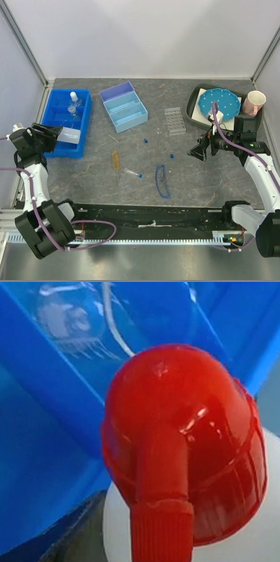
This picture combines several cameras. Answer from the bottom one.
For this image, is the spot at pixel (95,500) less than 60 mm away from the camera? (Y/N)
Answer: N
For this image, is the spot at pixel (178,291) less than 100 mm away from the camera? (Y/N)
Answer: N
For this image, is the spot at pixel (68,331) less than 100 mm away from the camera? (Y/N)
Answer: N
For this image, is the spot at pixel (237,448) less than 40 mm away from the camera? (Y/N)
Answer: N
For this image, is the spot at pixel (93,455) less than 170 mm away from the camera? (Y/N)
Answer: N
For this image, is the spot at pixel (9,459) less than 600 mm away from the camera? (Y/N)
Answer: Y
